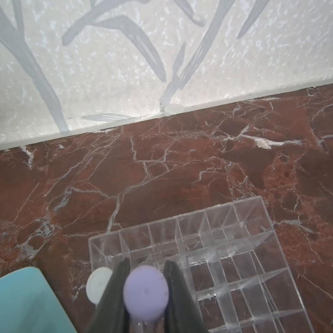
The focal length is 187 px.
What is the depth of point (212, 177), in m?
0.258
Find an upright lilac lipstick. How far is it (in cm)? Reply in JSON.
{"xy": [146, 291], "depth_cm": 6.8}
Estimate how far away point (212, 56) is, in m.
0.326
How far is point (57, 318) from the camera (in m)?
0.178
